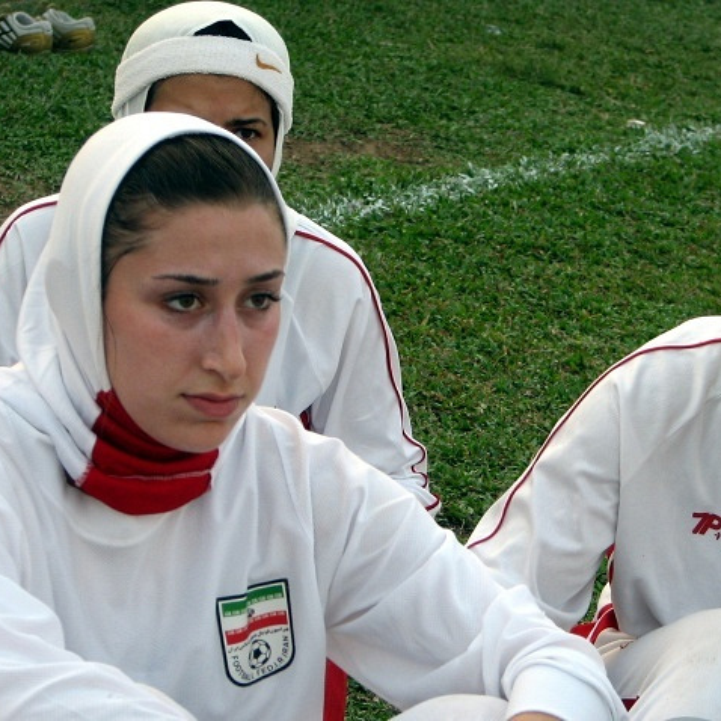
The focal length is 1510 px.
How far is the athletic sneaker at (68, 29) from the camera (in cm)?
800.8
